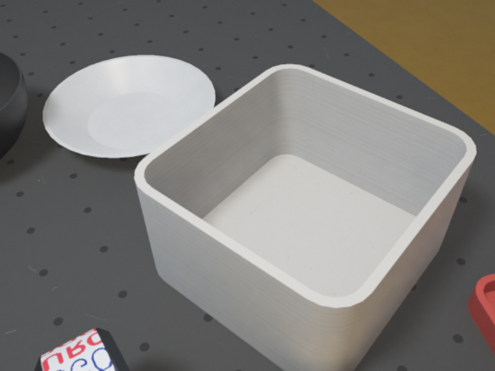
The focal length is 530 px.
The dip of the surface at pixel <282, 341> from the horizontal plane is 90 deg.
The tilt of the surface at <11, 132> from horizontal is 73 deg.
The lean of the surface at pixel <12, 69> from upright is 4 deg.
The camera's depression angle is 45 deg.
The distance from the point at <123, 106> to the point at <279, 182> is 16.7cm.
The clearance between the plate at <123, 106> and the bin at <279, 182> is 4.8cm.
